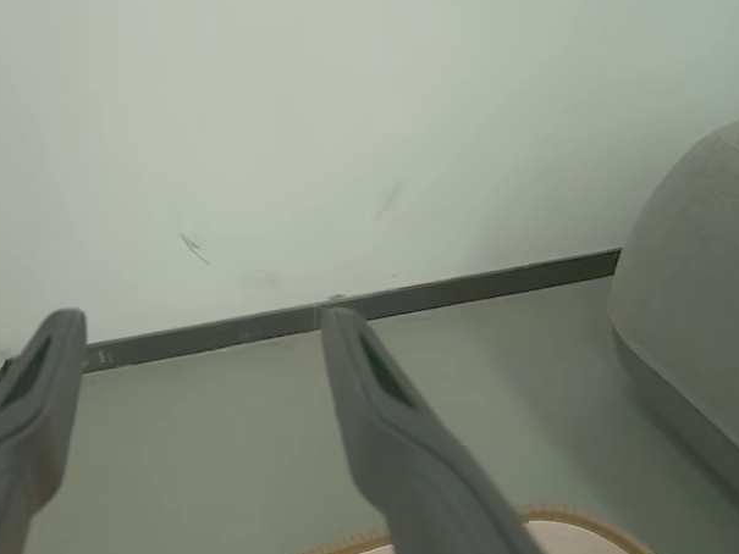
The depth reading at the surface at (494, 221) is 91.8 centimeters.
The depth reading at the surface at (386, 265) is 89.9 centimeters.
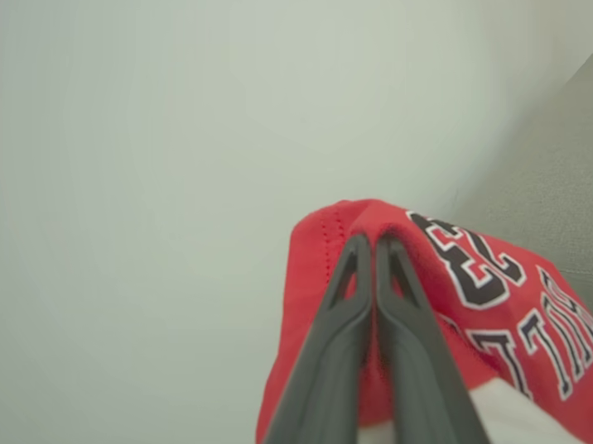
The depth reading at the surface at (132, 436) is 69.9 centimeters.
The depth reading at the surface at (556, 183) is 58.3 centimeters.
